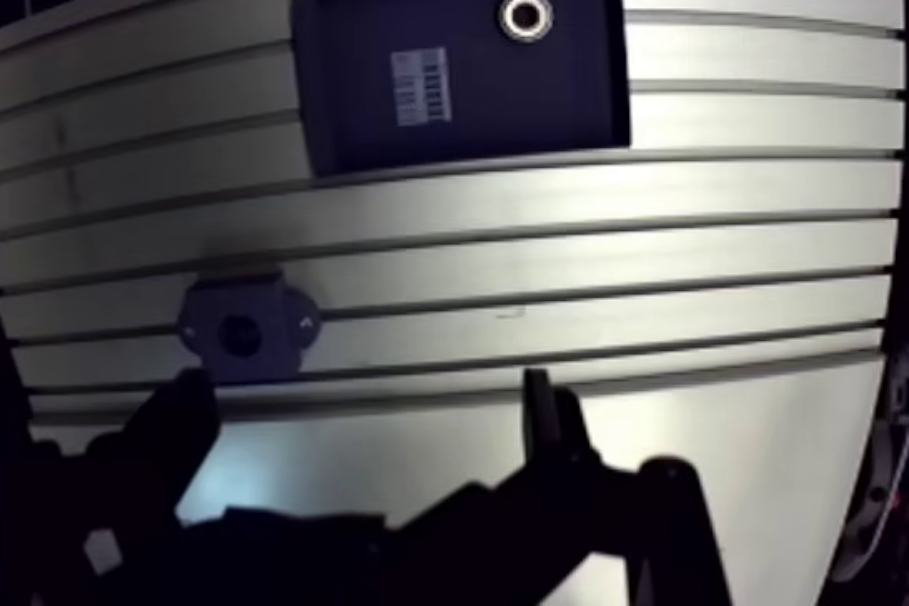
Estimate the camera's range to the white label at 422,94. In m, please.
I'd estimate 0.407m.
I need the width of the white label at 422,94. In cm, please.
Roughly 3.5cm.
